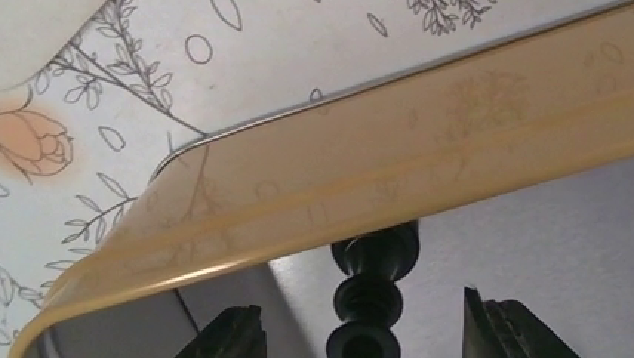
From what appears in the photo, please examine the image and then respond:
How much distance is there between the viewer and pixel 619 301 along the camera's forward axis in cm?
14.1

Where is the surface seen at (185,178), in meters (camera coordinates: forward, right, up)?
(0.127, -0.025, 0.000)

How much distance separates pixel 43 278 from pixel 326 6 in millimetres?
101

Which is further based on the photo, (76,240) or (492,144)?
(76,240)

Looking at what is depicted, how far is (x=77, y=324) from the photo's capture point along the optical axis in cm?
11.4

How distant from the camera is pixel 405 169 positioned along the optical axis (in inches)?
3.52

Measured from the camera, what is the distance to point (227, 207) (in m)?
0.104

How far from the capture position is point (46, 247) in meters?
0.163

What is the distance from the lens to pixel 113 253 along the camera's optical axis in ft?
0.343

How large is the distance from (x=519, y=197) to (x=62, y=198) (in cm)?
10.5

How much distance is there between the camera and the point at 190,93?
5.48 inches

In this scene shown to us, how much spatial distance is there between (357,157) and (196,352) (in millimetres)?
38

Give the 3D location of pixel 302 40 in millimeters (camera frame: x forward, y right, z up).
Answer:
(130, -3, 29)

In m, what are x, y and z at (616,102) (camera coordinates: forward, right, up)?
(0.080, 0.040, 0.010)

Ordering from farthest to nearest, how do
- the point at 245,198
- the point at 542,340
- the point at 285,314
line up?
the point at 285,314, the point at 245,198, the point at 542,340

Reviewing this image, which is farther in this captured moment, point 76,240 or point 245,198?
point 76,240

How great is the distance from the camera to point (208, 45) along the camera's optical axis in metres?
0.134

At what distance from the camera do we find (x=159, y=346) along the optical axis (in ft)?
0.486

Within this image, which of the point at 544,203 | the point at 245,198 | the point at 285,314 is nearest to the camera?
the point at 245,198

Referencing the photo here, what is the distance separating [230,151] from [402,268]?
4.2 centimetres

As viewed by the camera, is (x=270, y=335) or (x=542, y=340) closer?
(x=542, y=340)

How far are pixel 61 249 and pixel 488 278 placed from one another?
0.103m

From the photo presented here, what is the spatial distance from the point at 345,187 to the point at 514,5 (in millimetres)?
57
